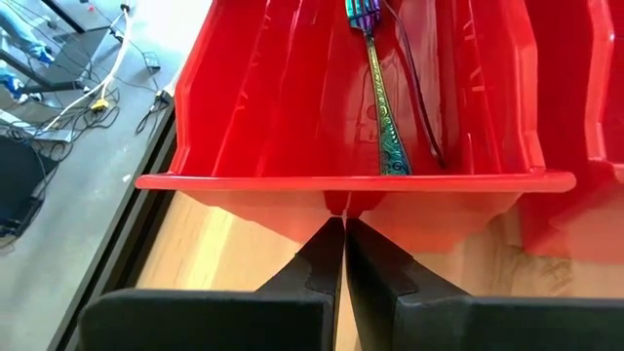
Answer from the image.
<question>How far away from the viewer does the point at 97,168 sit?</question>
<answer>The point at 97,168 sits about 179.6 cm away.</answer>
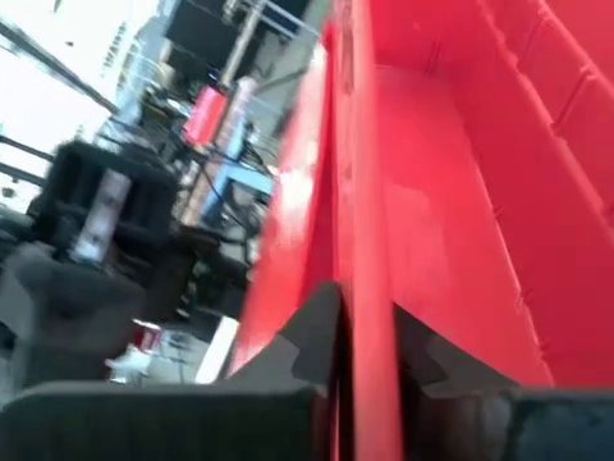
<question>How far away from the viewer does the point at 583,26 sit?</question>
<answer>The point at 583,26 sits about 16.6 cm away.</answer>
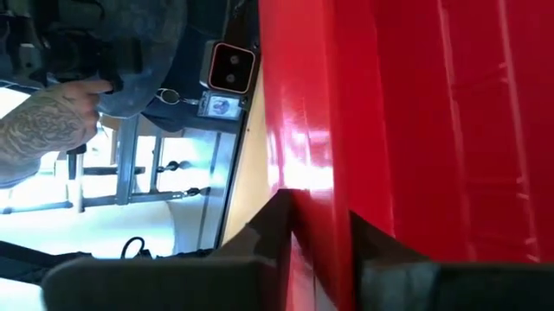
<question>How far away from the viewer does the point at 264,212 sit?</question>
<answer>The point at 264,212 sits about 8.3 cm away.</answer>
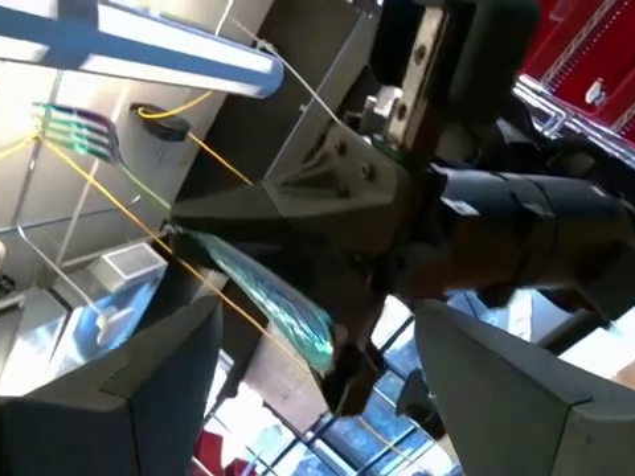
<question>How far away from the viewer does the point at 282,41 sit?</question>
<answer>The point at 282,41 sits about 317.5 cm away.</answer>
